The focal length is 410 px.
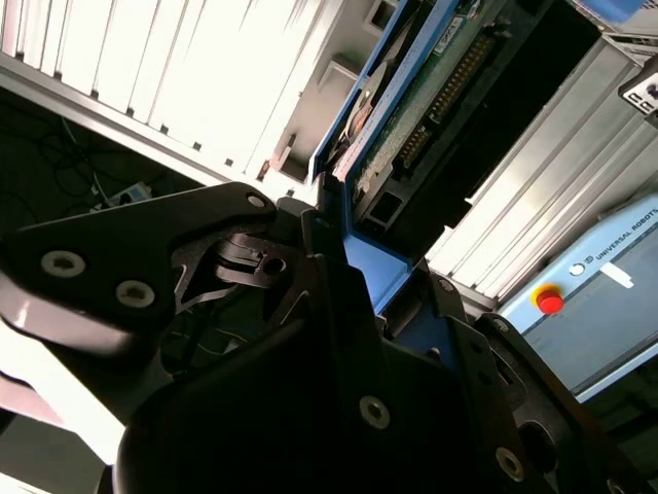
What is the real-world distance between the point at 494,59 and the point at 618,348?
2.033ft

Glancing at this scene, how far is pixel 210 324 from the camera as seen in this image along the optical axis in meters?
1.677

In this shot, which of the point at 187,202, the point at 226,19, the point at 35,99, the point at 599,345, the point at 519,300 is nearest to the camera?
the point at 187,202

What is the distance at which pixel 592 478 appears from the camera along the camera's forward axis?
0.082 m

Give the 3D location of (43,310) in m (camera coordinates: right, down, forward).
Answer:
(-0.045, 0.010, 0.063)

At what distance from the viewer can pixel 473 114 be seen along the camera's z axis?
114 mm

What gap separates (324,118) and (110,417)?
0.412 metres

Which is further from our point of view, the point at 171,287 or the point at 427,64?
the point at 427,64

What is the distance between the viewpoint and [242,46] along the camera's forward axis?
1.358 ft

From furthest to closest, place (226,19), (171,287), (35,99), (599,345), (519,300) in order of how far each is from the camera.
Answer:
(599,345), (519,300), (35,99), (226,19), (171,287)

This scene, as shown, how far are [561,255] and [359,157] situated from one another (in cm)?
43.4

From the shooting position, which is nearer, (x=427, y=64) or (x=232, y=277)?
(x=232, y=277)

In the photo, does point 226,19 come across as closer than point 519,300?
Yes

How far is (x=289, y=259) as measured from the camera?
4.46 inches

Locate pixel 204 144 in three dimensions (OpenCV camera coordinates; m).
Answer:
(-0.142, -0.116, 0.467)

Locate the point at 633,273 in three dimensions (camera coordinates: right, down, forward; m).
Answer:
(0.381, 0.035, 0.500)

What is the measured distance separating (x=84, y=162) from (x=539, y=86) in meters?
1.557

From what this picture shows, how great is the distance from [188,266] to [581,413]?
10.1cm

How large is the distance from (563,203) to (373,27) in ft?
1.026

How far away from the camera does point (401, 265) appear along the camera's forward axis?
0.131 meters

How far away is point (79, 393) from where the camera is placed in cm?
6.5

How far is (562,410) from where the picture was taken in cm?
9.8

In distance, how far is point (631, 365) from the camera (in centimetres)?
58.9
